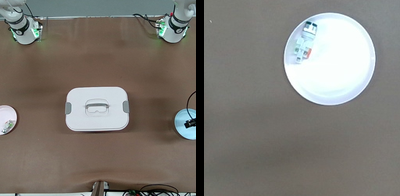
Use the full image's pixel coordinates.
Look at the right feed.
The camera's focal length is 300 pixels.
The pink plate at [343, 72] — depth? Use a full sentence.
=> Judging by eye, the pink plate at [343, 72] is 24.5 in from the camera.
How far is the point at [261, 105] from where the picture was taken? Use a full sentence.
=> From the viewpoint of this photo, the point at [261, 105] is 25.7 in away.
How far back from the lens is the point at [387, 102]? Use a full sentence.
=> From the lens, the point at [387, 102] is about 24.6 in away.
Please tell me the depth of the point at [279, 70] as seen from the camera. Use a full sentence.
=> The camera is separated from the point at [279, 70] by 25.1 in.
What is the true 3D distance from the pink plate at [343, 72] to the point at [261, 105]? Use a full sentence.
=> In the real scene, the pink plate at [343, 72] and the point at [261, 105] are separated by 7.4 in, point to point.
